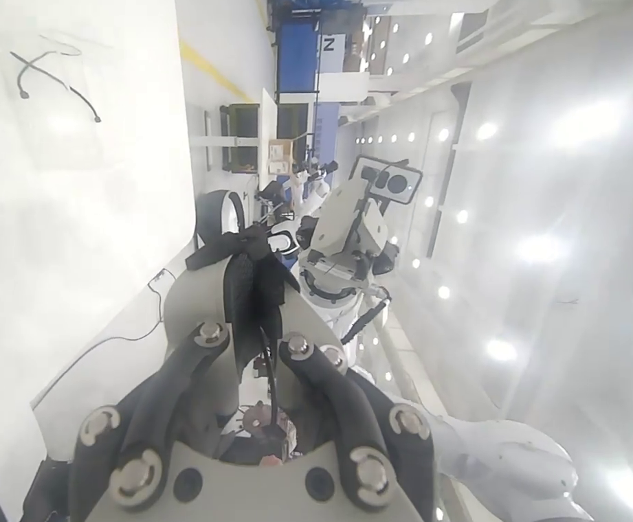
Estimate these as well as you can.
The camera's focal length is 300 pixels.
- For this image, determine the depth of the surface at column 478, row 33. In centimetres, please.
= 523.7
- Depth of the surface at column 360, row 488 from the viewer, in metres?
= 0.060
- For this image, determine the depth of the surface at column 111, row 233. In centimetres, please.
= 31.2
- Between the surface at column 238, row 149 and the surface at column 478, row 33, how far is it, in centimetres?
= 461.4
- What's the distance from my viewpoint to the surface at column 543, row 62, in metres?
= 4.753
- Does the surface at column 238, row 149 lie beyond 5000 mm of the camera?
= no
